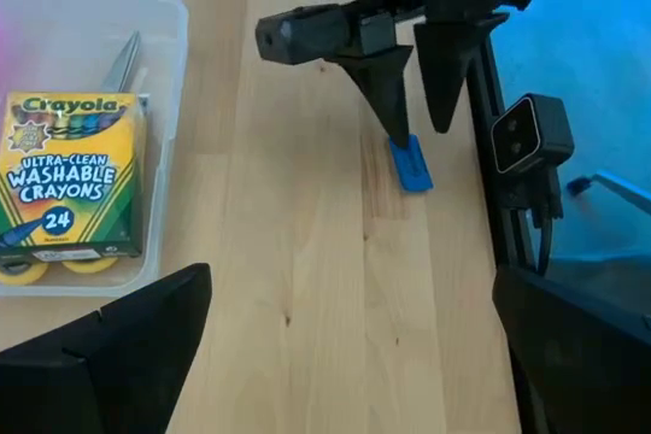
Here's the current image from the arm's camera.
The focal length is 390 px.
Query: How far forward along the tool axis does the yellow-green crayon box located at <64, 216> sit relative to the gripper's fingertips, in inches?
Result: 3.8 in
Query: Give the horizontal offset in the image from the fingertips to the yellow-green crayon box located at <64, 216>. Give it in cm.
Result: left 14.4 cm
